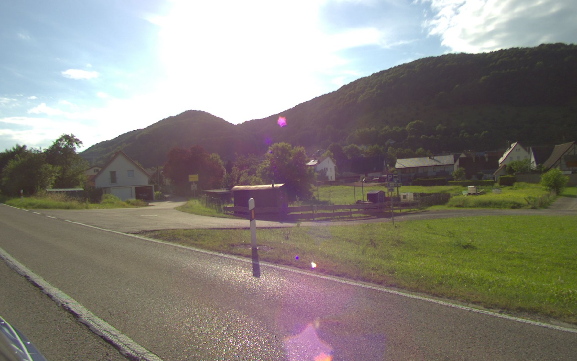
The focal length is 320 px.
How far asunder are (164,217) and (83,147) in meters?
31.7

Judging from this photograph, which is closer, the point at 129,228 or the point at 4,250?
the point at 4,250

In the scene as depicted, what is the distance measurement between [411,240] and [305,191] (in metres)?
36.5

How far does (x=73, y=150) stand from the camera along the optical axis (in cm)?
4048

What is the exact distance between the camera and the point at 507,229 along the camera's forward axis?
14.9m

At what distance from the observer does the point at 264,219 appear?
60.5ft

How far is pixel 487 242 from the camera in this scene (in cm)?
1023

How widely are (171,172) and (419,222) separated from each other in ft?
166

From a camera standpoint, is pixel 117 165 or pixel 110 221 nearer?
pixel 110 221

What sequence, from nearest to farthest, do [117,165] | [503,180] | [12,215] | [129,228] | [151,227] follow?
[129,228] → [151,227] → [12,215] → [117,165] → [503,180]

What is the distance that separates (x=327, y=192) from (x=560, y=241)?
57.8 metres

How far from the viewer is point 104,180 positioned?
53333 mm

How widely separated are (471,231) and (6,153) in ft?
245

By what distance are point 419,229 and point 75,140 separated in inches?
1675

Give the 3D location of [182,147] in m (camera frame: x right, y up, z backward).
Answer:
(-21.34, 6.46, -64.16)

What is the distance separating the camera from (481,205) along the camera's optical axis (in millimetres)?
33726

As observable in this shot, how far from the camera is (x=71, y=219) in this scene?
528 inches

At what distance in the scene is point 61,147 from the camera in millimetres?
39490

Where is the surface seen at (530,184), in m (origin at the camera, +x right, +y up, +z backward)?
(45.67, -0.68, -62.86)

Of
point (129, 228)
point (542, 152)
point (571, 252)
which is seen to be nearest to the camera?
point (571, 252)

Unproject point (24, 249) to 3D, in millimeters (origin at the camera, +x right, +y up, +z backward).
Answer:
(-6106, -1546, -7218)

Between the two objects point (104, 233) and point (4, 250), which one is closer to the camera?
point (4, 250)

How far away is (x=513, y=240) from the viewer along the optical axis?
37.2 feet
